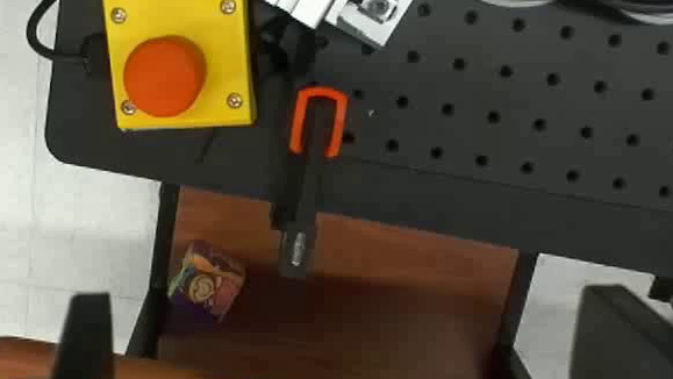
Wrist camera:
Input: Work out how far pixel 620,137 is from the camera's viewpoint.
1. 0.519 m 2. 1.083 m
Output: 1
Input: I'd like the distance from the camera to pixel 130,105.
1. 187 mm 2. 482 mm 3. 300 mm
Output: 2
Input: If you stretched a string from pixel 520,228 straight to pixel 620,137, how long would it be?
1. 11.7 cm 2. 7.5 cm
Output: 2
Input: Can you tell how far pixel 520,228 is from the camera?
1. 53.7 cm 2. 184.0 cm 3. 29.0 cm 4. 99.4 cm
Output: 1
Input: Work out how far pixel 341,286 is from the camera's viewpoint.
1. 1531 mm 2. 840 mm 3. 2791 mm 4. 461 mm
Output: 2
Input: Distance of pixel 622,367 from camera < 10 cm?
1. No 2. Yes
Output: 1
